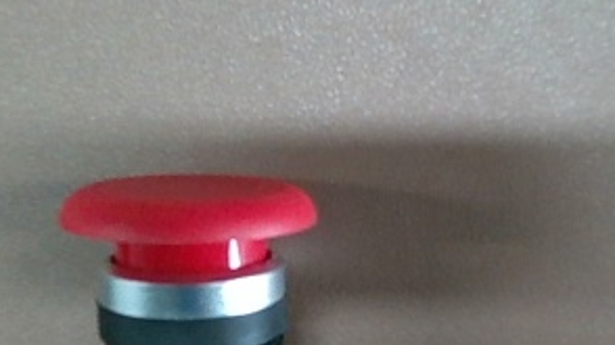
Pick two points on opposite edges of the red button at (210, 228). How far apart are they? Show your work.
True size ≈ 3.5 cm
Edge pixels: (65, 228), (306, 228)
Size in the image = 306 − 65 = 241 px
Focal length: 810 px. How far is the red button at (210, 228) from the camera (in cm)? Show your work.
Distance = focal length × true size ÷ size in the image = 810 × 3.5 ÷ 241 = 11.8 cm
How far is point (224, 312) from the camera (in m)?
0.122
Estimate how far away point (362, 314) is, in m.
0.148
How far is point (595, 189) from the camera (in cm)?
14.2
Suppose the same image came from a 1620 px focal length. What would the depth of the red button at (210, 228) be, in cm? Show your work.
Distance = focal length × true size ÷ size in the image = 1620 × 3.5 ÷ 241 = 23.5 cm
